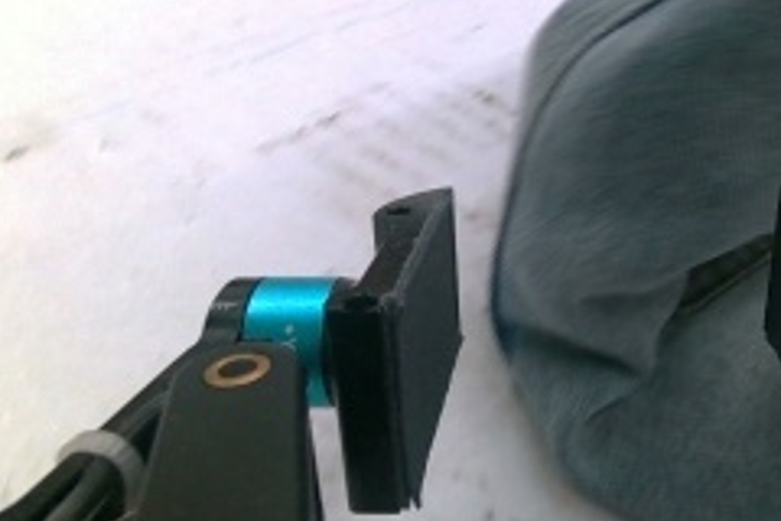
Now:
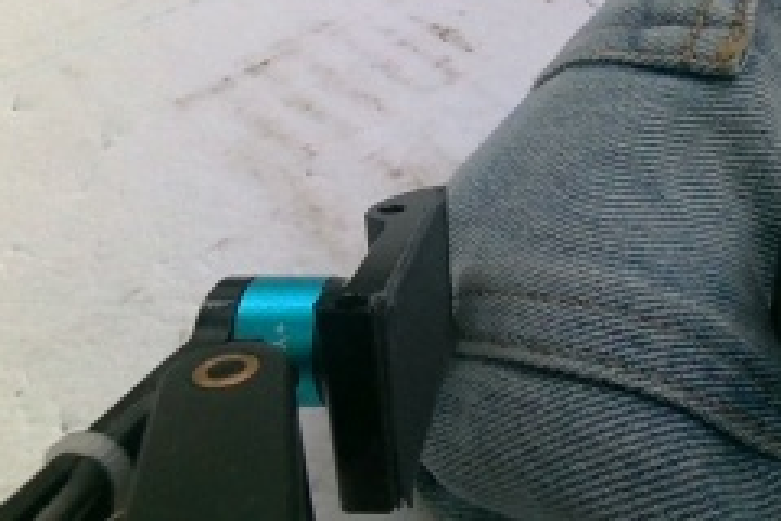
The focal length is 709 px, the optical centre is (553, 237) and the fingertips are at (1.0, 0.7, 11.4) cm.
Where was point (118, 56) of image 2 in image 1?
[194, 105]
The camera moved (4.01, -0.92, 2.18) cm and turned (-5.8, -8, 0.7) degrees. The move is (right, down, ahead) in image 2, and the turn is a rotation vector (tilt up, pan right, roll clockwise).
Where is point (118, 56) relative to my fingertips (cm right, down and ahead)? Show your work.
Match in image 1: (194, 105)
Lens distortion: small
Corrected for the turn = (194, 105) rotated by (5.8, 8, -0.7) degrees = (302, 43)
Disparity in x = 302 - 118 = 184 px
Pixels from centre = 302 - 553 = -251 px
Depth = (focal length * move right - pixels from centre * move ahead) / disparity = (709 * 4.01 - (-251) * 2.18) / 184 = (2843.09 - (-547.18)) / 184 = 3390.27 / 184 = 18.4 cm
Right of the camera = (x - centre x) * depth / focal length = (118 - 553) * 18.4 / 709 = -11.3 cm
Down from the camera = (y - centre y) * depth / focal length = (56 - 237) * 18.4 / 709 = -4.7 cm
Offset = (right, down, depth) - fingertips = (-11.3, -4.7, 18.4) - (1.0, 0.7, 11.4) = (-12.3, -5.4, 7.0) cm
Between the fingers? no
